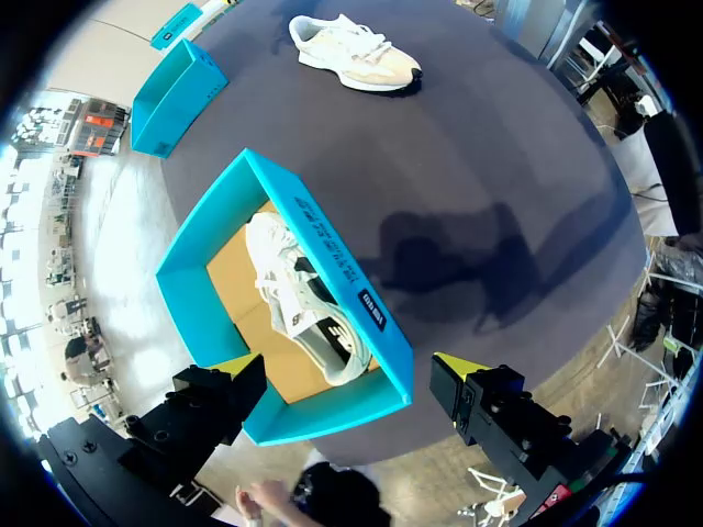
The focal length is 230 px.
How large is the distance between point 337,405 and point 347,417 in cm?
5.5

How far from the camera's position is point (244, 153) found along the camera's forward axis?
0.25 m

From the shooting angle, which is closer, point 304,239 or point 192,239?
point 304,239

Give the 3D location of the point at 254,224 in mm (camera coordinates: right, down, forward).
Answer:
(-147, -69, 334)

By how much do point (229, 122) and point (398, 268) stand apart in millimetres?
505

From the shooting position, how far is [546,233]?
0.29 meters

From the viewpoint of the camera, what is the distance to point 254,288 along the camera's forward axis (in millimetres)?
419

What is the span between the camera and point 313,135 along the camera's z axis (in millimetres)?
370

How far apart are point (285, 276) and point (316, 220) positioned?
91 millimetres

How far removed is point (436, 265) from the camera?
13.43 inches

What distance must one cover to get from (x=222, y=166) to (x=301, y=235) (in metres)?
0.36

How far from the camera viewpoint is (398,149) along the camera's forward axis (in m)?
0.34

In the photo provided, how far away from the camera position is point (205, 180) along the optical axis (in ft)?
1.45

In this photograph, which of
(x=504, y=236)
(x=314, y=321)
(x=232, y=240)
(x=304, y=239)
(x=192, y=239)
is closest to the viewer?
(x=304, y=239)

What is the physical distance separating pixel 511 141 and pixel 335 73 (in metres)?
0.36

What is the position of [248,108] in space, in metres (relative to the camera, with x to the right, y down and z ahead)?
(-0.229, -0.368, 0.400)

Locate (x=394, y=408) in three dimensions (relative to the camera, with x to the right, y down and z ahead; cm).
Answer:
(5.3, 16.2, 23.1)

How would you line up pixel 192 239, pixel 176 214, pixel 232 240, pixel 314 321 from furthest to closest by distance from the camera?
pixel 176 214
pixel 232 240
pixel 192 239
pixel 314 321

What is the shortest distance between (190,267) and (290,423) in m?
0.36

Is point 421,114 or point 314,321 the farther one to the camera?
point 421,114

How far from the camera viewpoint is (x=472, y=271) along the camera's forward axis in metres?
0.33

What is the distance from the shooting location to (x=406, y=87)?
0.32 metres

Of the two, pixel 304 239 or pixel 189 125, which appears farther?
pixel 189 125
